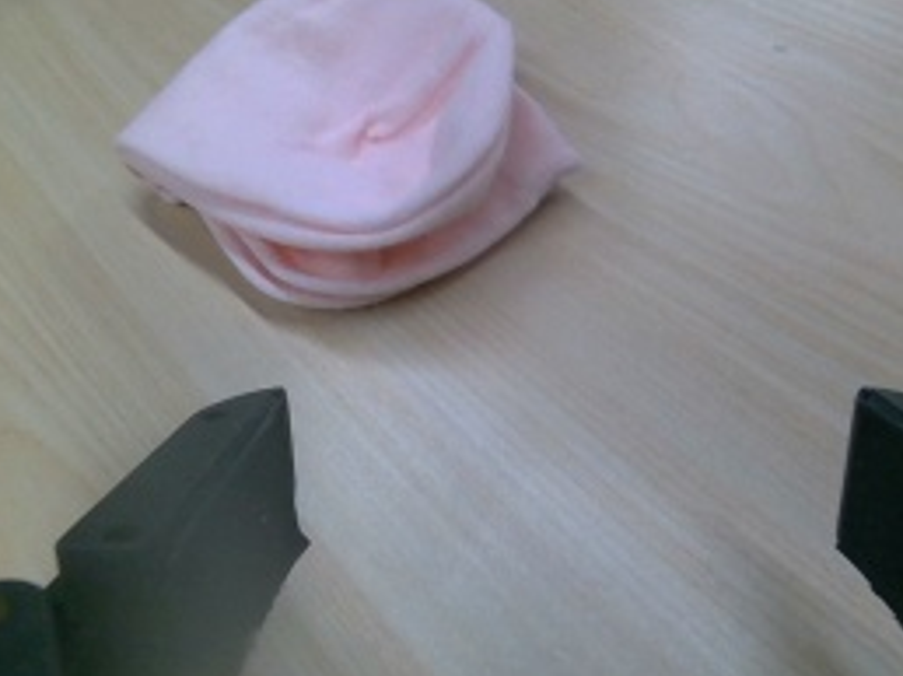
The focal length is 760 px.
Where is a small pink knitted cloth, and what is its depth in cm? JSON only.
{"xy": [351, 141], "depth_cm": 17.2}
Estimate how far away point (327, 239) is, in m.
0.150
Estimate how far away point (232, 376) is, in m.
0.158
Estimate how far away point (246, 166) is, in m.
0.161
